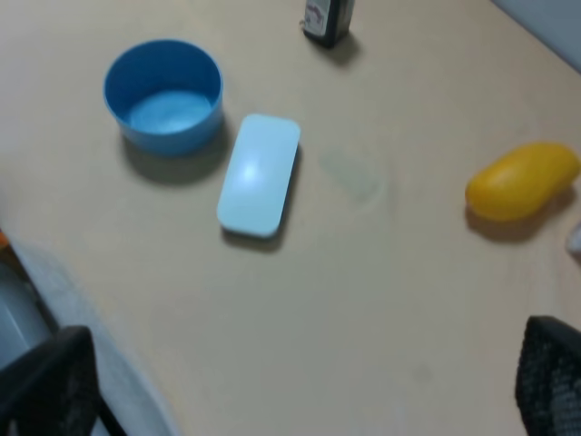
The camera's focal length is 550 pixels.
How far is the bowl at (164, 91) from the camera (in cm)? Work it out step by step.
Physical size ≈ 11.1 cm
Opposite edges: (163, 40), (163, 153)
Apparent size = 153 − 40 = 113 px
Depth = focal length × physical size ÷ apparent size = 550 × 11.1 ÷ 113 = 54.0 cm
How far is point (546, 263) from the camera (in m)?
0.529
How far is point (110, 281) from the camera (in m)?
0.505
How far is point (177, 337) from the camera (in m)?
0.486
